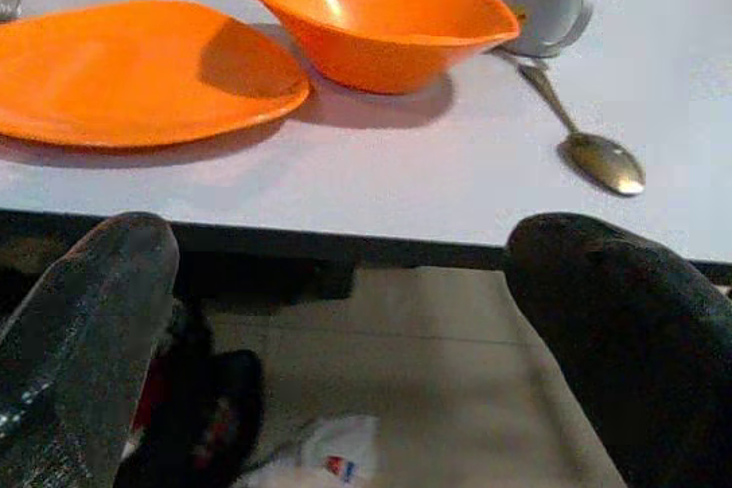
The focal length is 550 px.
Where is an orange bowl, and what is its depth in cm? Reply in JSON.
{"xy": [440, 23], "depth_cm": 42.4}
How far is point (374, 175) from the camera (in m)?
0.284
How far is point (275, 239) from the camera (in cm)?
23.7
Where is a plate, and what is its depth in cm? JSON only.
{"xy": [137, 73], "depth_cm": 35.0}
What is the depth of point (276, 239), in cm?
23.7
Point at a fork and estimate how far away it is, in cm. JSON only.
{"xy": [3, 7], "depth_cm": 40.5}
